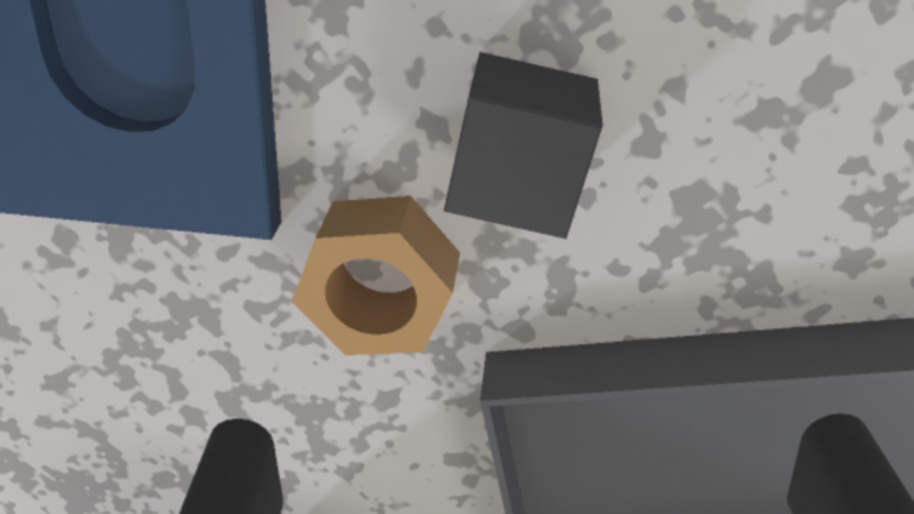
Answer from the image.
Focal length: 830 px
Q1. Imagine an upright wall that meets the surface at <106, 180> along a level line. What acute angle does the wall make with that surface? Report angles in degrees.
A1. 90°.

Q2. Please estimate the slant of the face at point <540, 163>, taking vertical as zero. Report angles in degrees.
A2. 90°.

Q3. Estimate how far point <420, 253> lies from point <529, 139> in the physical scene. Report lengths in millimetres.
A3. 40 mm.

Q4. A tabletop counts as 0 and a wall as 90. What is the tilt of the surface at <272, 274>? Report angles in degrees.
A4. 0°.

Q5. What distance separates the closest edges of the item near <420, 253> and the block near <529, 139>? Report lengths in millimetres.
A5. 14 mm.

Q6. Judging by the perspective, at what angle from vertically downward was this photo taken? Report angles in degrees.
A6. 33°.

